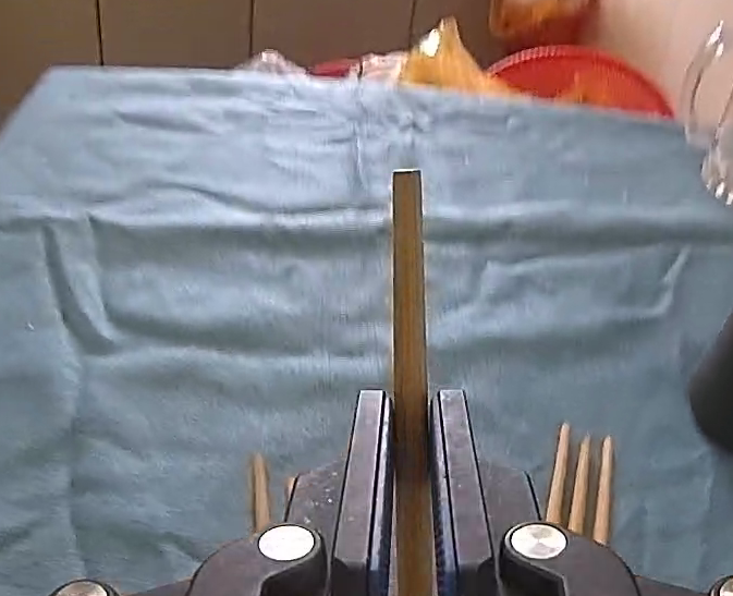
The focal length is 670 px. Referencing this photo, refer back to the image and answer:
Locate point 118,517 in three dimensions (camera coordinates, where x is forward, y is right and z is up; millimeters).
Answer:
(265, -107, -96)

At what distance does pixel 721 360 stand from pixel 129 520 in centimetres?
30.0

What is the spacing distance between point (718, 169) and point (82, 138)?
52.7cm

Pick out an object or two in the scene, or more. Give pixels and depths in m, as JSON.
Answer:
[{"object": "blue cloth", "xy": [222, 274], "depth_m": 0.382}, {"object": "wooden chopstick", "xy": [407, 296], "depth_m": 0.136}]

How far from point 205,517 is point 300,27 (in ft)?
4.479

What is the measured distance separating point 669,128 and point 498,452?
439 millimetres

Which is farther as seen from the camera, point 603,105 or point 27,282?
point 603,105

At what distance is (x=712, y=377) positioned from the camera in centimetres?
32.4

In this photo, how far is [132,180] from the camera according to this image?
0.438 m

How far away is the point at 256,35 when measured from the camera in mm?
1443

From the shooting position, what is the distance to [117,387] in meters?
0.314

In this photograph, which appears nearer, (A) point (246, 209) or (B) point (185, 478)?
(B) point (185, 478)

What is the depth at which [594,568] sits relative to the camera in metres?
0.075

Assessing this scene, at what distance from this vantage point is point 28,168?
43.3cm

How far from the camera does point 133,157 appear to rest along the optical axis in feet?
1.497

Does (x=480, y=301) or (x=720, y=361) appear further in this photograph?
(x=480, y=301)

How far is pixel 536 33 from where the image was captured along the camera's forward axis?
4.065 ft

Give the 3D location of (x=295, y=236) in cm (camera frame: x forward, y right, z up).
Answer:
(41.2, -4.4, 3.7)
